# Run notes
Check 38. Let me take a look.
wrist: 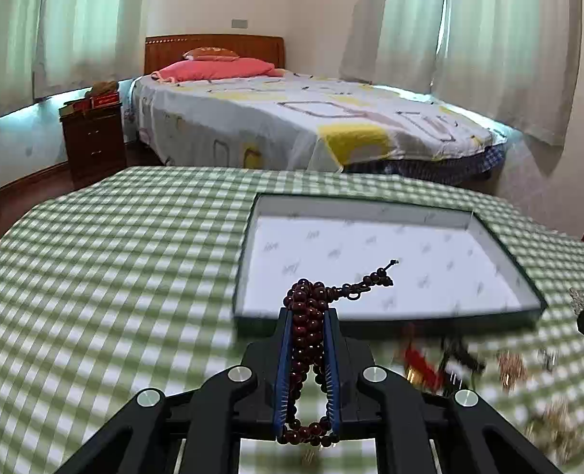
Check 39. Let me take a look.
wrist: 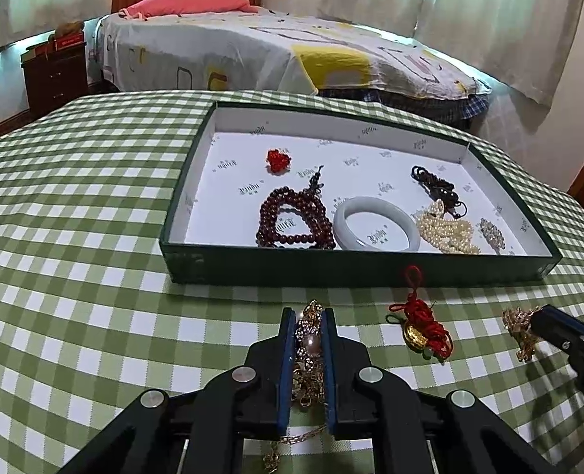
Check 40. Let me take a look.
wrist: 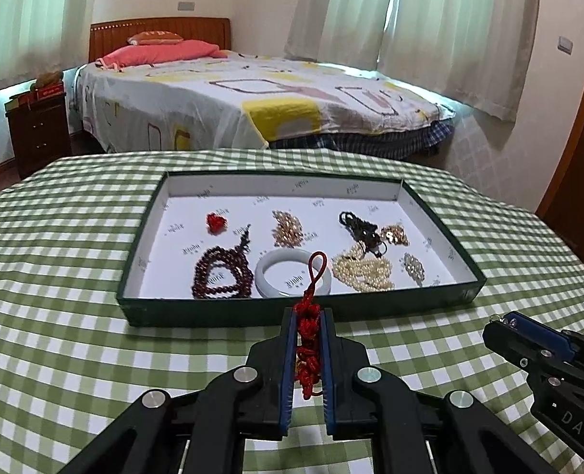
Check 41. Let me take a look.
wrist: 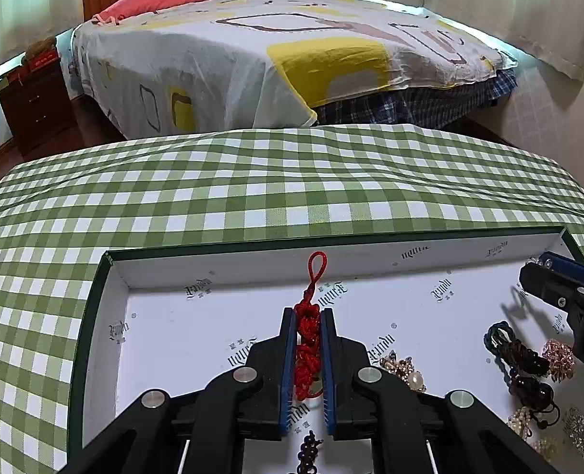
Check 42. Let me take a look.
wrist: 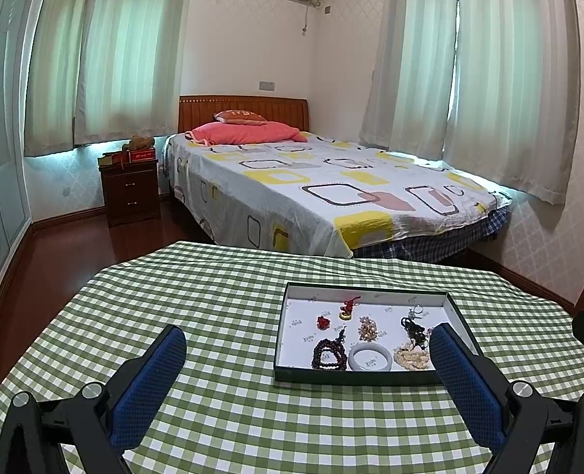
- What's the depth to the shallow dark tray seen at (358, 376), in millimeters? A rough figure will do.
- 364 mm
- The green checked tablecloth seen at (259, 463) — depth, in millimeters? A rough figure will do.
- 263 mm
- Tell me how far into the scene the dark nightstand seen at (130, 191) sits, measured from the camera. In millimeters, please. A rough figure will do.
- 1974 mm
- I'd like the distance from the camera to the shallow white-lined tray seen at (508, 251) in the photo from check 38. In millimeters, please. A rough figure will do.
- 313 mm
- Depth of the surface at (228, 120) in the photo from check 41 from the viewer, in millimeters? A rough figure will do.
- 367 mm
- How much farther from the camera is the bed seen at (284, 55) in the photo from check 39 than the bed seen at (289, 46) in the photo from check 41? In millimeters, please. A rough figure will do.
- 157 mm
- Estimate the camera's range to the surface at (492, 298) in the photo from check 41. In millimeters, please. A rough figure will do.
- 163 mm
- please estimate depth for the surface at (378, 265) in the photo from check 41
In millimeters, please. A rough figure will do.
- 168 mm
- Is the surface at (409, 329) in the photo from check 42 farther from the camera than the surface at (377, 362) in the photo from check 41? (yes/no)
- yes
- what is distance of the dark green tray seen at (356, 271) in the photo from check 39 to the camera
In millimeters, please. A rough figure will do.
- 170 mm
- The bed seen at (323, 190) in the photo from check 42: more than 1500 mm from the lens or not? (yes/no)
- no
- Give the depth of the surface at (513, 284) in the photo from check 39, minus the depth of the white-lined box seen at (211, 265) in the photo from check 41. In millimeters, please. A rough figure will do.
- 53 mm
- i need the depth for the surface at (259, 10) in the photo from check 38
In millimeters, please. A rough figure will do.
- 2213 mm
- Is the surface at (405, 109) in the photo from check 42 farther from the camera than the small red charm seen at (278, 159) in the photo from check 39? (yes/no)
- yes
